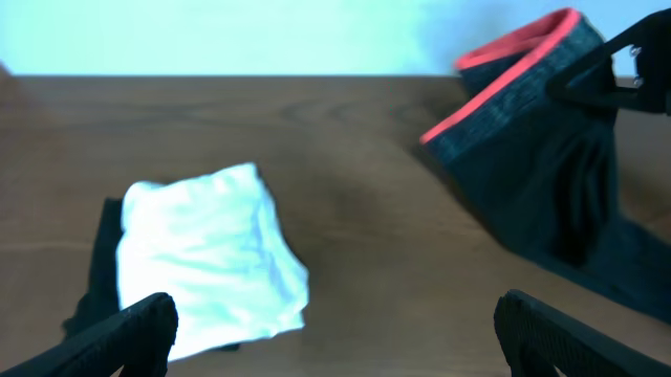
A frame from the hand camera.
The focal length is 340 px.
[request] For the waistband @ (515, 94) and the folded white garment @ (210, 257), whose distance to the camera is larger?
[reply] folded white garment
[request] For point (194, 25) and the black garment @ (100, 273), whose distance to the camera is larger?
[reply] point (194, 25)
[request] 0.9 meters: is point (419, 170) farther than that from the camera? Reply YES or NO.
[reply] NO
